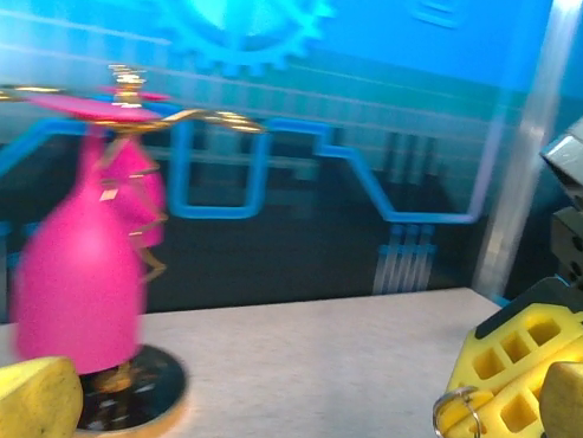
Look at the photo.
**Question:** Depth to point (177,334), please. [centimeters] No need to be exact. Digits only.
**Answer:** 62

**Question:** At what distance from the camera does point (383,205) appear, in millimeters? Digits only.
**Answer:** 811

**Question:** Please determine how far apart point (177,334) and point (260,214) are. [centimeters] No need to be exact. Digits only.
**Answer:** 21

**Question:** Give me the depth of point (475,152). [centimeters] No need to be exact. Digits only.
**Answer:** 87

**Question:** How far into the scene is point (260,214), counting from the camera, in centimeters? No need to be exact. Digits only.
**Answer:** 71

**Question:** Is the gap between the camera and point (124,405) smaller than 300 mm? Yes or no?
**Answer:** No.

